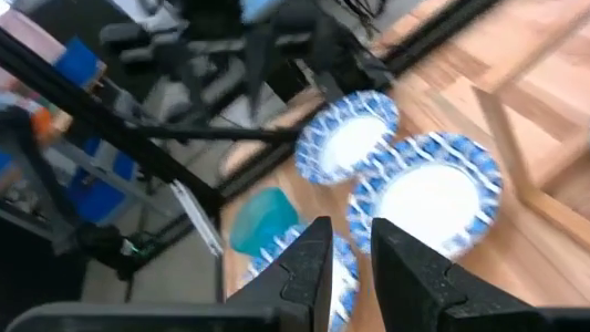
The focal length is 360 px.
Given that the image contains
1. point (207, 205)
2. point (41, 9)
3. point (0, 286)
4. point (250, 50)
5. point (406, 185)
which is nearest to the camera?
point (250, 50)

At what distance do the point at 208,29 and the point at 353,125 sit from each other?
0.364m

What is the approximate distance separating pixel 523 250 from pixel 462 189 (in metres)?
0.098

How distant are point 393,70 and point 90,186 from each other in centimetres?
245.7

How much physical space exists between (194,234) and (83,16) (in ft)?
13.855

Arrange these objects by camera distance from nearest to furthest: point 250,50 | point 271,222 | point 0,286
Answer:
point 250,50 → point 271,222 → point 0,286

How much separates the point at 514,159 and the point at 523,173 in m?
0.025

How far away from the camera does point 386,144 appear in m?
0.500

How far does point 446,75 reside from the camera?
581 millimetres

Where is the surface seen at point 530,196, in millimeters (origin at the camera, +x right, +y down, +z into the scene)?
(253, 32, 365)

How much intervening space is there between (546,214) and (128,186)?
2.560 metres

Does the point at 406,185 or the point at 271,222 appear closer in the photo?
the point at 406,185

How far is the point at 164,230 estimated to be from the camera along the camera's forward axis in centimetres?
81.5

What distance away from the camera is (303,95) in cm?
82.9

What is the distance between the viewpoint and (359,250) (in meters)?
0.472

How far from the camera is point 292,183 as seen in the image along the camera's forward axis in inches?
26.06

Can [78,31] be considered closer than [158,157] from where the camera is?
No

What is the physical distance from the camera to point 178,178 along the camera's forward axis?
696 millimetres

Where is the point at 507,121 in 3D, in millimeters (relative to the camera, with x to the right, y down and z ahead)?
(187, -40, 303)

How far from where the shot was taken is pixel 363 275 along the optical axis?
44.4cm

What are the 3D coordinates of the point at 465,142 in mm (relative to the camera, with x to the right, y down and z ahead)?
(204, -28, 415)

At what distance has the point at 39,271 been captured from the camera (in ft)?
9.265

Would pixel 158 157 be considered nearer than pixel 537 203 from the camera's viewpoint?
No
